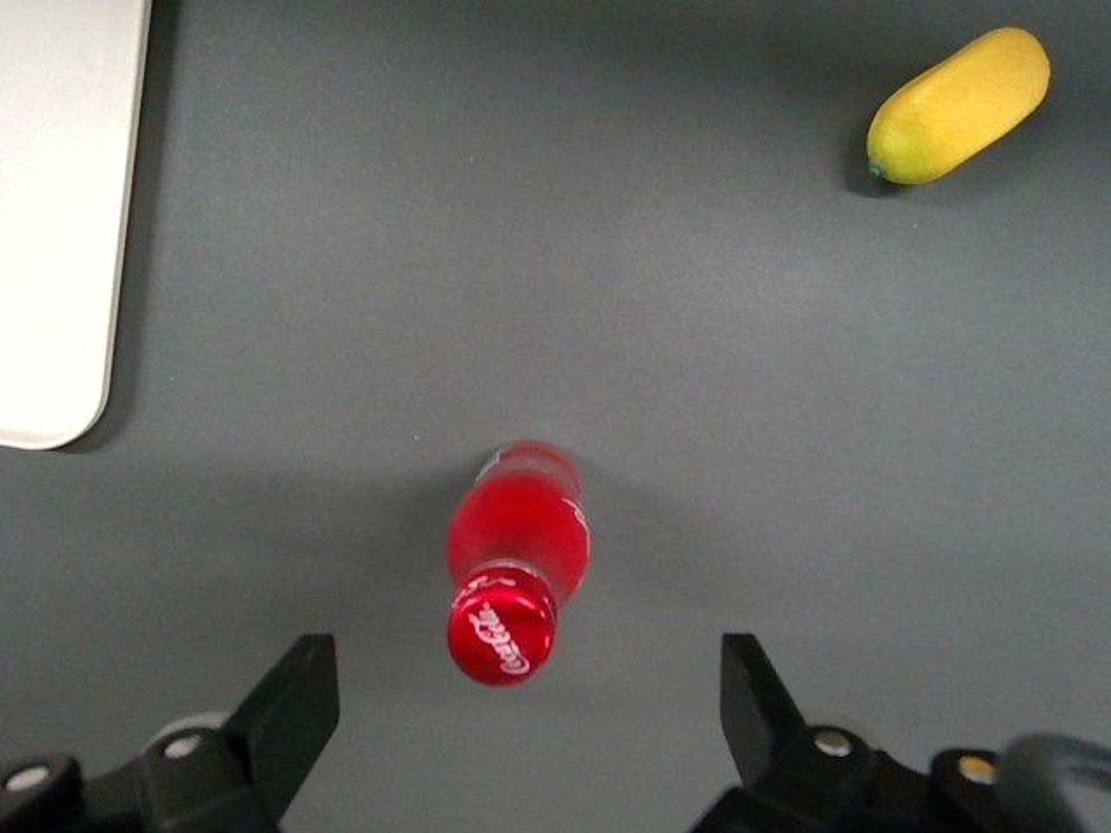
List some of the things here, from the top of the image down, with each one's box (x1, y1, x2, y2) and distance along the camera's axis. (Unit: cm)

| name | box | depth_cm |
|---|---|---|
| white tray | [0, 0, 149, 449] | 31.9 |
| yellow papaya | [866, 28, 1050, 184] | 29.4 |
| red coca-cola bottle | [446, 441, 588, 685] | 16.6 |

